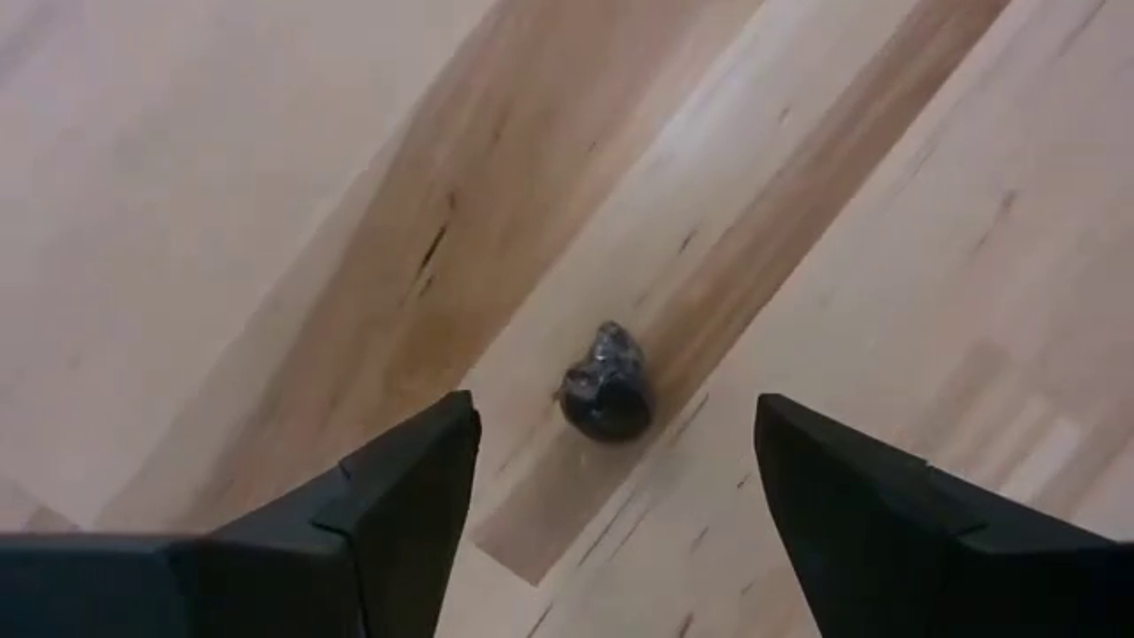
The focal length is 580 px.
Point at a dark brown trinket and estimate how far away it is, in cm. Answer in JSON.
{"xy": [606, 383], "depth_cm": 12.3}
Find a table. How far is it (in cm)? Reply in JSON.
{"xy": [213, 213], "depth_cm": 12.0}
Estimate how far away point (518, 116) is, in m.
0.123
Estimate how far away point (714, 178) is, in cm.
12.9
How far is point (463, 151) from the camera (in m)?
0.123
